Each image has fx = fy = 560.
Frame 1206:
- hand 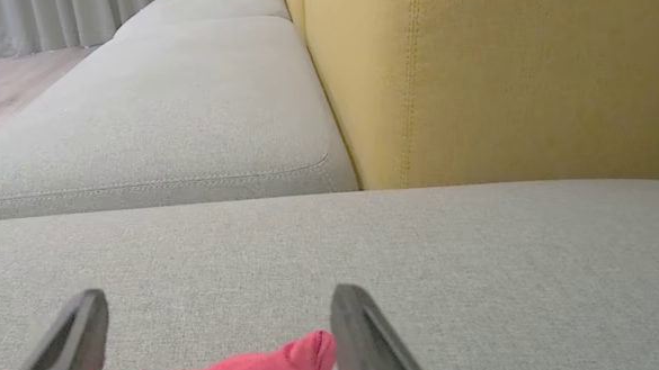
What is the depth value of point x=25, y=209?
0.625 m.
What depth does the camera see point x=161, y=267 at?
0.371 m.
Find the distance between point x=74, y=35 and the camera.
3.646 m.
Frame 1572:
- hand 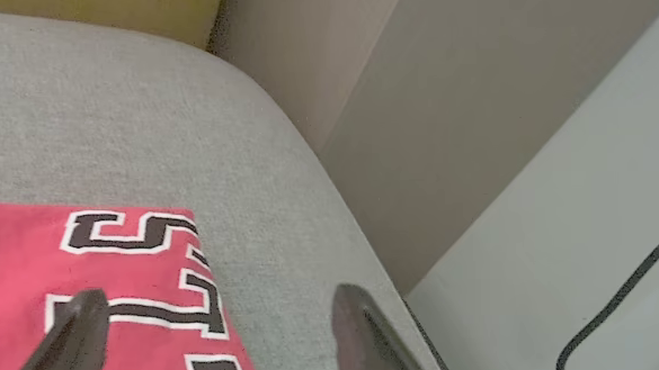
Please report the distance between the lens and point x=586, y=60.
0.469 m.
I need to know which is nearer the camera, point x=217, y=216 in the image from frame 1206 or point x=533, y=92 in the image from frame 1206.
Point x=217, y=216 in the image from frame 1206.
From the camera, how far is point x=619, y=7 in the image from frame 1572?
0.440 m.
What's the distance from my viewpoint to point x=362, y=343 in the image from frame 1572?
0.089 m.
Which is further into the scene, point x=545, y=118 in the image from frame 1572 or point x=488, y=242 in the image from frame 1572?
Point x=488, y=242 in the image from frame 1572.
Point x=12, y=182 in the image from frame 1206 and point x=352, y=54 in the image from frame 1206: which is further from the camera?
Point x=352, y=54 in the image from frame 1206.
